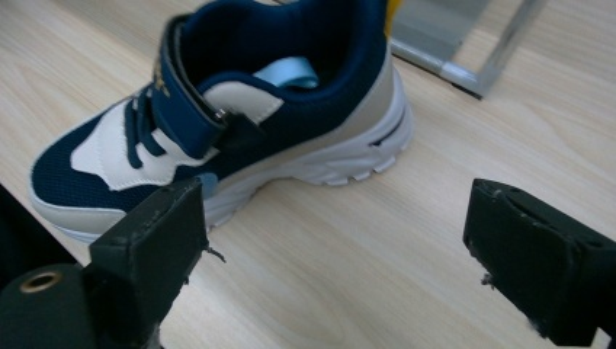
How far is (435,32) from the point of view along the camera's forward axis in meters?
0.24

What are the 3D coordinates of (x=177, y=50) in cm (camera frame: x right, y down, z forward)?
(-5.2, -5.0, 12.7)

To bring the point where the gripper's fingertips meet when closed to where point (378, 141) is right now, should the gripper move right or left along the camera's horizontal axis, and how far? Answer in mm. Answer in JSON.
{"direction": "right", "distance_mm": 31}

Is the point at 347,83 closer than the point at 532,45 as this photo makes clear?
Yes

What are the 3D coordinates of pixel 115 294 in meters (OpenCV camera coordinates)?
(-0.037, 0.023, 0.061)

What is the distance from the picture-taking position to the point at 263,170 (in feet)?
0.57

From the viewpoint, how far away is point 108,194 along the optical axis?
0.504 ft

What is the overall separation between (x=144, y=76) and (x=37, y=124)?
3.35 inches

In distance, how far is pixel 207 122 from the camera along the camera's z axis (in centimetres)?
11.5

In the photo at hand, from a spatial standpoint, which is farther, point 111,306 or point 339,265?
point 339,265

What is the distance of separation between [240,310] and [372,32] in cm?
15.7

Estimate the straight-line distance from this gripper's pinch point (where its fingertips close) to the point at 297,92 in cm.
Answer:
4.9

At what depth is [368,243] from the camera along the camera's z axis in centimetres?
18.6

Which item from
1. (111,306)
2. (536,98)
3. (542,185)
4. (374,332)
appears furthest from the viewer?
(536,98)

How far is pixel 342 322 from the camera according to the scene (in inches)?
6.67

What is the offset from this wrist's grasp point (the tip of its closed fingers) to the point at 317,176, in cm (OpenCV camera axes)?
(-0.3, -0.5, 8.0)

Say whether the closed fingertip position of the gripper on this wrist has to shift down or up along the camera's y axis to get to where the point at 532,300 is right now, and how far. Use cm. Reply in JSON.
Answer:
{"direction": "down", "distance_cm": 2.2}

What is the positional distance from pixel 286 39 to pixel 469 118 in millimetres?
137

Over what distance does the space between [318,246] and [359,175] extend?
0.164ft

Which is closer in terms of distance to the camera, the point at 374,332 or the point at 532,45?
the point at 374,332

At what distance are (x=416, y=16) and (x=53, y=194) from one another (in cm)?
27.3

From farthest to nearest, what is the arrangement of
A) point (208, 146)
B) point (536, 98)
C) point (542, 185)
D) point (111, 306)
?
point (536, 98) → point (542, 185) → point (208, 146) → point (111, 306)

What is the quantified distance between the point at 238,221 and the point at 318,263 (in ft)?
0.18

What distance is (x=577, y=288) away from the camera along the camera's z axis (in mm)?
61

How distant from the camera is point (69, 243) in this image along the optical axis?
7.69 inches

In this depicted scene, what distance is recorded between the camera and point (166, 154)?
5.69 inches

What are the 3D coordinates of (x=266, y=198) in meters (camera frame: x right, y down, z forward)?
(-0.026, 0.015, 0.201)
